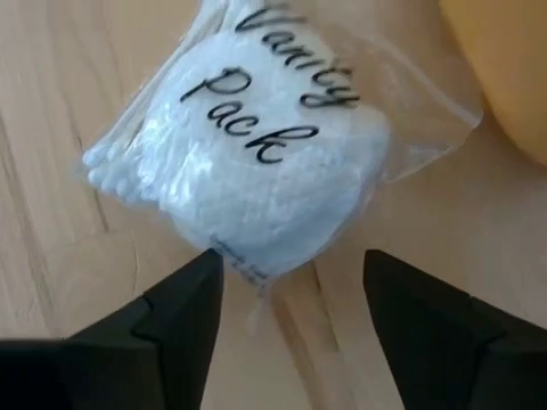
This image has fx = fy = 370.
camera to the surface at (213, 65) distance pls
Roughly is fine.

4 in

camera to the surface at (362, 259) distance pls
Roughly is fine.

5 in

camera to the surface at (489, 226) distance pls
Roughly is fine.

5 in

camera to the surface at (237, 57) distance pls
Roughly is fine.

4 in

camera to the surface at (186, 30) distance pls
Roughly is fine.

5 in

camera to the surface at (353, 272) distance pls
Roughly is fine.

5 in

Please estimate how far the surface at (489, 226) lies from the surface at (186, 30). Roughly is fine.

5 in

